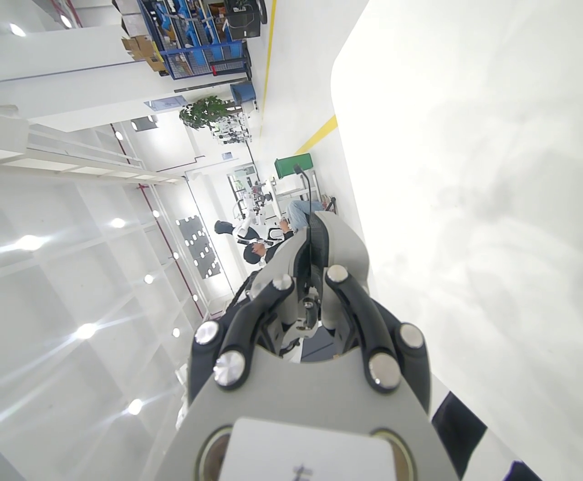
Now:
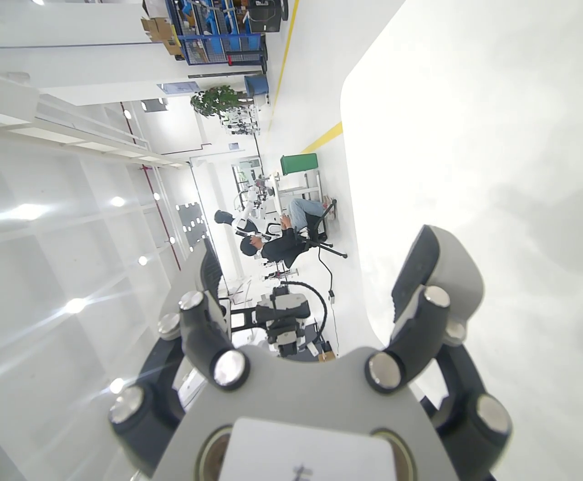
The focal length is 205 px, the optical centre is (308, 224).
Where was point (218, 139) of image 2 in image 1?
[211, 150]
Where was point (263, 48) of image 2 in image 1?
[246, 55]
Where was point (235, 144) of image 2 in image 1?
[228, 154]
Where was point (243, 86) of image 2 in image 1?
[230, 95]
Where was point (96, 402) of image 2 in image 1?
[117, 424]
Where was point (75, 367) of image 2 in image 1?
[92, 393]
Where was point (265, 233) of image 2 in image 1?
[267, 239]
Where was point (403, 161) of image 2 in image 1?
[408, 144]
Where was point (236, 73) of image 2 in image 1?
[222, 82]
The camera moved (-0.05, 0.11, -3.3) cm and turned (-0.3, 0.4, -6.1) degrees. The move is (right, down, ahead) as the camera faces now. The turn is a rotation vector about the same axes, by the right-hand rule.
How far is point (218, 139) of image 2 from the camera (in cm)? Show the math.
Match in image 1: (211, 150)
Lens distortion: small
Without the rotation = (211, 150) rotated by (0.3, -0.4, 6.1) degrees = (218, 139)
Disparity in x = 218 - 218 = 0 px, too small to triangulate
Estimated depth ~ 672.4 cm
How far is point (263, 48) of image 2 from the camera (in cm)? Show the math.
Match in image 1: (246, 55)
Lens distortion: small
Without the rotation = (246, 55) rotated by (0.3, -0.4, 6.1) degrees = (263, 47)
Disparity in y = 47 - 48 = -1 px, too small to triangulate
Estimated depth ~ 412.9 cm
